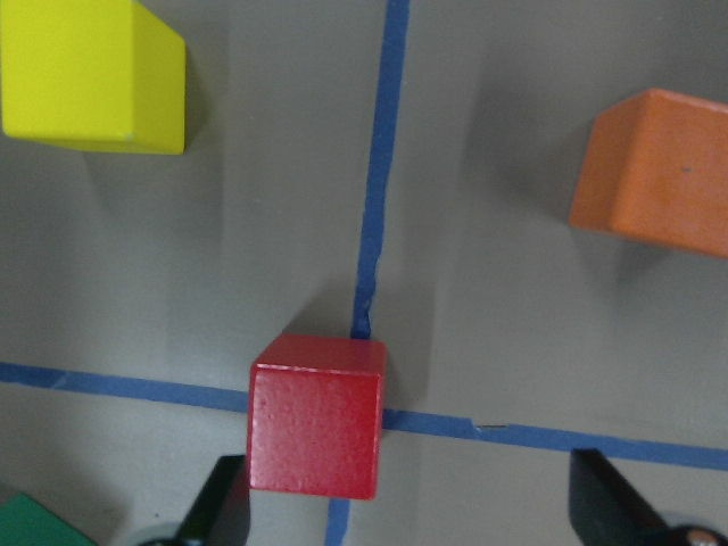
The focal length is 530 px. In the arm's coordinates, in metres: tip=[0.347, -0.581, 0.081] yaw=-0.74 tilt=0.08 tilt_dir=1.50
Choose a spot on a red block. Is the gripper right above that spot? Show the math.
Red block: at (316, 387)
Going straight down, the gripper lands at: (402, 392)
Gap right in the picture ≈ -0.032 m
Gap up in the picture ≈ 0.016 m
Picture right, in the arm's axes = (cos(yaw), sin(yaw)) = (cos(-0.74), sin(-0.74)) = (0.738, -0.674)
Picture up, in the arm's axes = (-sin(yaw), cos(yaw)) = (0.674, 0.738)
Move = gap right × picture right + gap up × picture up = -0.032 × (0.738, -0.674) + 0.016 × (0.674, 0.738) = (-0.013, 0.033) m
Target = tip + move = (0.347, -0.581) + (-0.013, 0.033) = (0.334, -0.548) m
Distance to move = √((-0.013)² + 0.033²) = 0.035 m
Lined up (within 0.02 m)? 0.035 ≥ 0.02, so no
